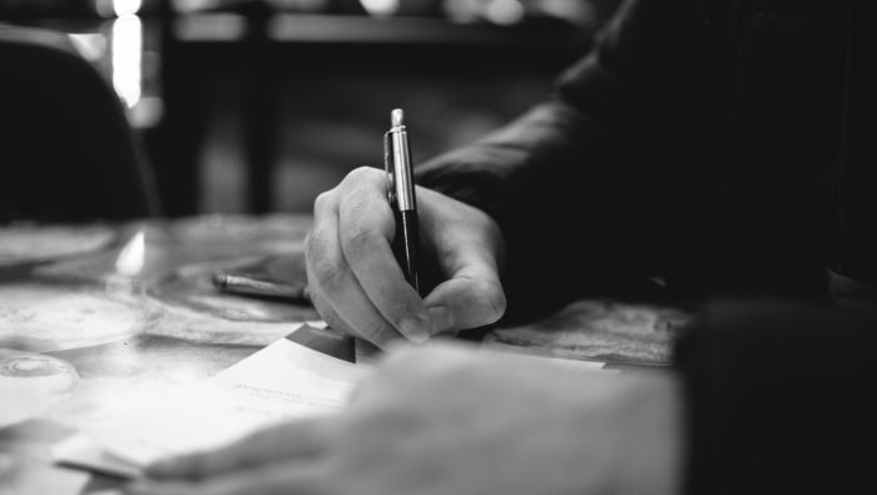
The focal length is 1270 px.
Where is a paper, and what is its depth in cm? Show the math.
Pixel: (223, 406)
Edge pixels: (58, 459), (366, 369)
Size in the image = sqrt((366 - 58)^2 + (459 - 369)^2) = 321 px
Physical size ≈ 17.4 cm
Depth = focal length * physical size / size in the image = 1270 * 17.4 / 321 = 68.8 cm
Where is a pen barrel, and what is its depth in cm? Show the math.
Pixel: (407, 244)
Edge pixels: (405, 209), (415, 290)
Size in the image = sqrt((415 - 405)^2 + (290 - 209)^2) = 82 px
Physical size ≈ 5.1 cm
Depth = focal length * physical size / size in the image = 1270 * 5.1 / 82 = 79.0 cm
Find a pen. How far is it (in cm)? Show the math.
Pixel: (402, 196)
Edge pixels: (394, 110), (415, 290)
Size in the image = sqrt((415 - 394)^2 + (290 - 110)^2) = 181 px
Physical size ≈ 11.5 cm
Depth = focal length * physical size / size in the image = 1270 * 11.5 / 181 = 80.7 cm
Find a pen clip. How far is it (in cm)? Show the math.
Pixel: (390, 168)
Edge pixels: (387, 130), (392, 206)
Size in the image = sqrt((392 - 387)^2 + (206 - 130)^2) = 76 px
Physical size ≈ 4.9 cm
Depth = focal length * physical size / size in the image = 1270 * 4.9 / 76 = 81.9 cm
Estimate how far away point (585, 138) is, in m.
1.062
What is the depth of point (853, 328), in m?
0.548
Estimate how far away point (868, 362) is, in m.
0.537
